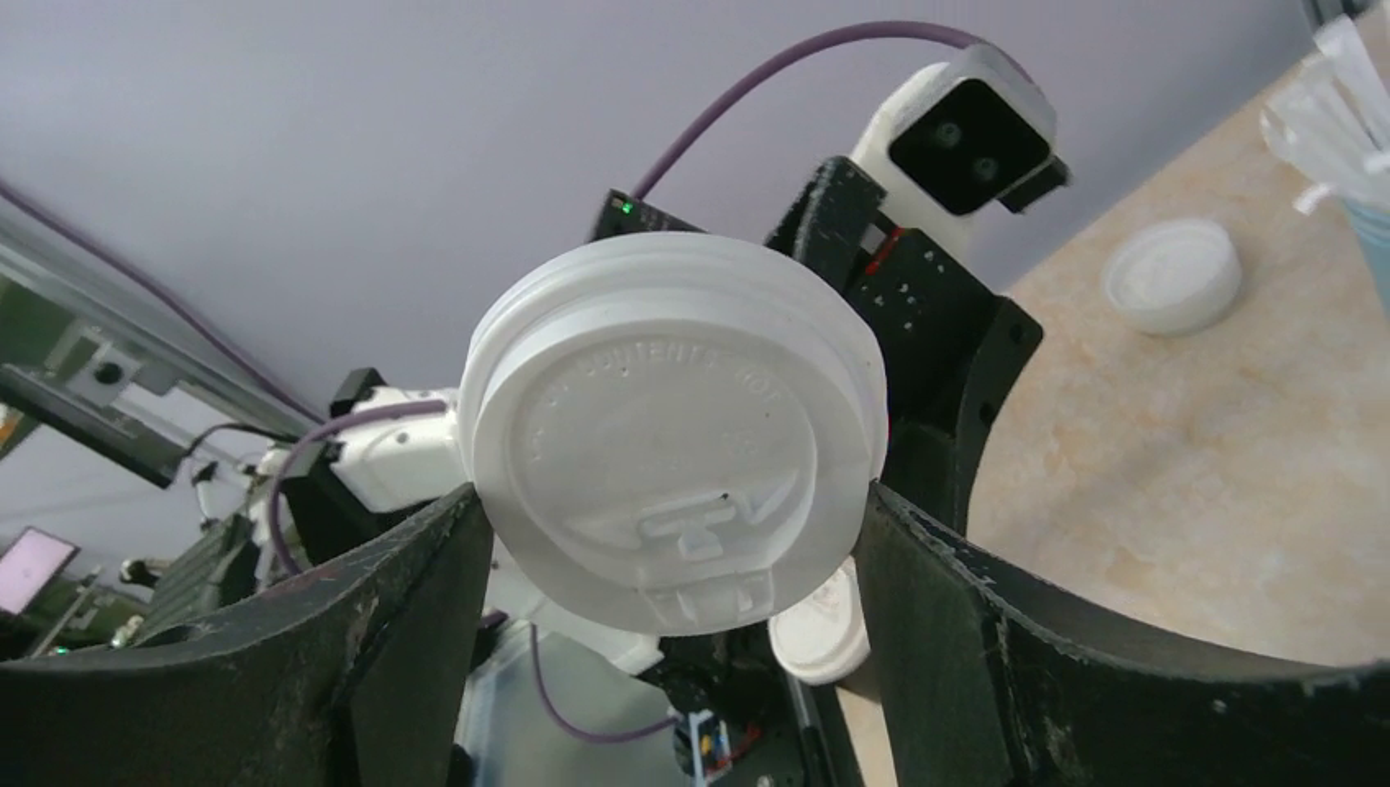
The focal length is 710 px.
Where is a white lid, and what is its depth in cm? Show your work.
Location: (672, 397)
Opposite edges: (459, 433), (885, 433)
Size in pixels = 885 - 459 = 426 px
True size ≈ 8.1 cm
Distance = focal length · true size / size in pixels = 710 · 8.1 / 426 = 13.5 cm
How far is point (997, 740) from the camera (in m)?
0.080
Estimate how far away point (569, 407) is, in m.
0.128
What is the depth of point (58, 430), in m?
0.610
